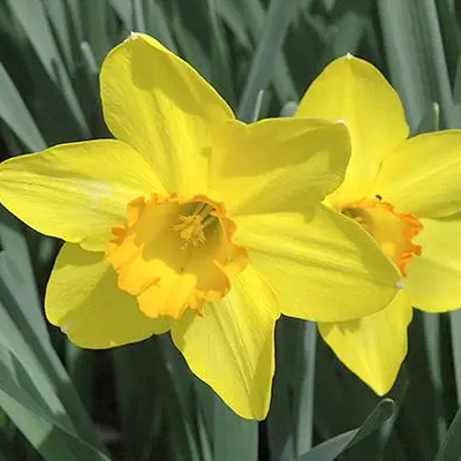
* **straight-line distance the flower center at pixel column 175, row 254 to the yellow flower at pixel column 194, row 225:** 1.1 cm.
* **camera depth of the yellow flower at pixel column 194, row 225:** 35.5 cm.
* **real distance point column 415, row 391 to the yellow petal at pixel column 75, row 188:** 13.3 cm.
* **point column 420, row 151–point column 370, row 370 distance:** 5.8 cm.
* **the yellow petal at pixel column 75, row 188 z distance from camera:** 33.2 cm.
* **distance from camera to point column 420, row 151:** 36.3 cm.
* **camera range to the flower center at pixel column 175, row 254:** 36.2 cm.
